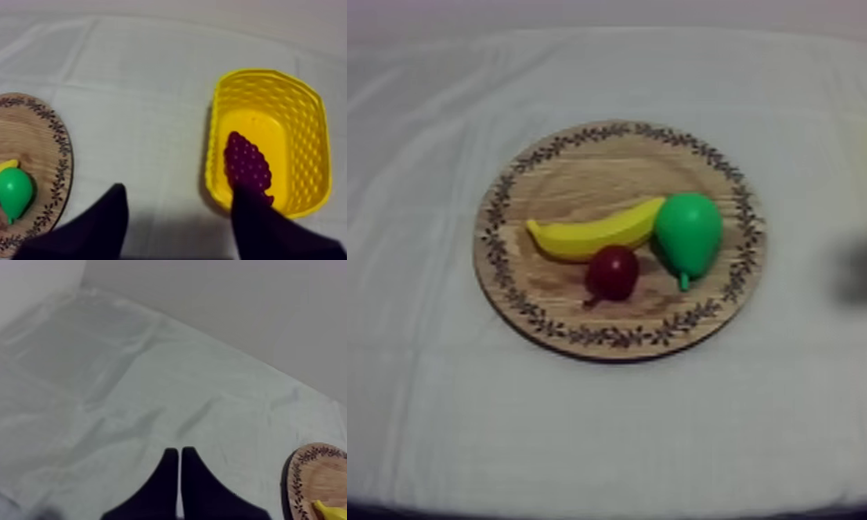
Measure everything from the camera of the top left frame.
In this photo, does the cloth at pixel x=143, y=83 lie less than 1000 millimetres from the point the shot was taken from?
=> yes
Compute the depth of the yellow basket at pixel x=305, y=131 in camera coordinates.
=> 398 millimetres
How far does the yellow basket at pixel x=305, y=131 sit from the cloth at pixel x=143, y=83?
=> 296 millimetres
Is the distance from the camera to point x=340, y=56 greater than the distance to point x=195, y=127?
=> yes
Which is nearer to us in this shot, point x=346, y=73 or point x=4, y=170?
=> point x=4, y=170
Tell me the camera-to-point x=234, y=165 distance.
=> 389 millimetres
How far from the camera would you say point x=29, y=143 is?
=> 426 millimetres
